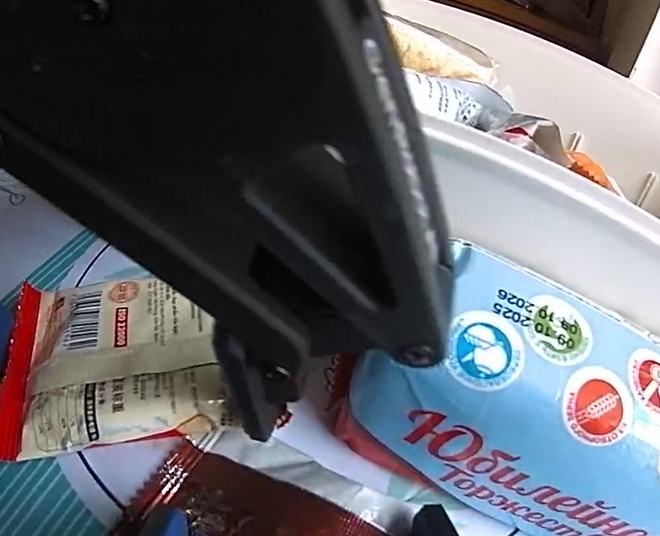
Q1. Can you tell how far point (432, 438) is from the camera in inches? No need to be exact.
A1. approx. 5 inches

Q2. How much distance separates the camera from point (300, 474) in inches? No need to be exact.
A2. approx. 5 inches

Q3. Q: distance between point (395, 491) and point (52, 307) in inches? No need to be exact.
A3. approx. 5 inches

